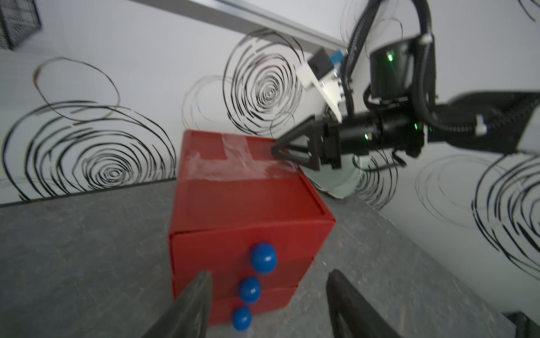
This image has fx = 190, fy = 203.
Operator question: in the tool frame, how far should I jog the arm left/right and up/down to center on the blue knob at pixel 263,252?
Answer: Left by 5 millimetres, down by 77 millimetres.
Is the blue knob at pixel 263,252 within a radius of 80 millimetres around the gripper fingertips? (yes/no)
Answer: No.
